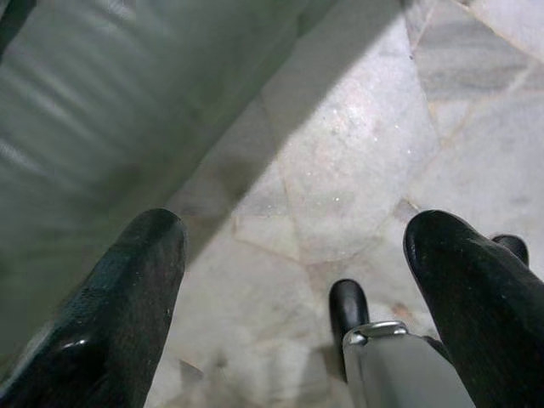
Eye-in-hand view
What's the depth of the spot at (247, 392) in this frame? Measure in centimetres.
68.3 centimeters
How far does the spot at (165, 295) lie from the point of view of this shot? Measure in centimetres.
8.6 centimeters
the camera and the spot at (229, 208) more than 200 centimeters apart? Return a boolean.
False
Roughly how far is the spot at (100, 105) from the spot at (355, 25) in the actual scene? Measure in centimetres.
55.5 centimeters
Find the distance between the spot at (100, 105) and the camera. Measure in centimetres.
27.7 centimeters
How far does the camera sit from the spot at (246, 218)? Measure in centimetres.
67.9 centimeters
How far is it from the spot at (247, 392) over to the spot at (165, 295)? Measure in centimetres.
69.1 centimeters
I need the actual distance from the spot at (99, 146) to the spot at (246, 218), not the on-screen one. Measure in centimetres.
40.4 centimeters
